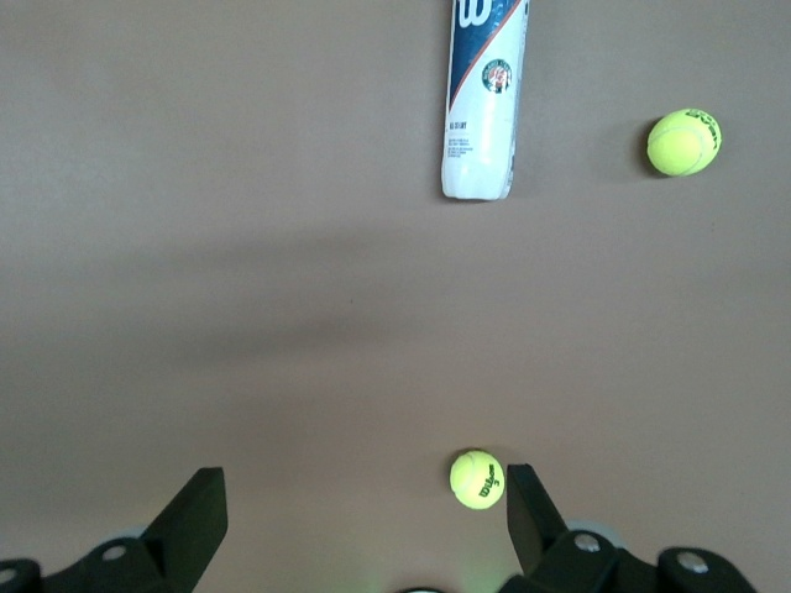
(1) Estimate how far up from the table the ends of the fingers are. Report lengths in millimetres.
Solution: about 416 millimeters
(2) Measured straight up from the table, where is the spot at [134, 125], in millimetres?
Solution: about 0 millimeters
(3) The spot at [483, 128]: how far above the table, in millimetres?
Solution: about 70 millimeters
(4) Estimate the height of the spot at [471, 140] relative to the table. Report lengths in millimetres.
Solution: about 67 millimeters
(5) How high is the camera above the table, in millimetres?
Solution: about 559 millimeters
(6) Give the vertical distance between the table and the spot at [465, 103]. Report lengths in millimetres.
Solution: about 64 millimeters
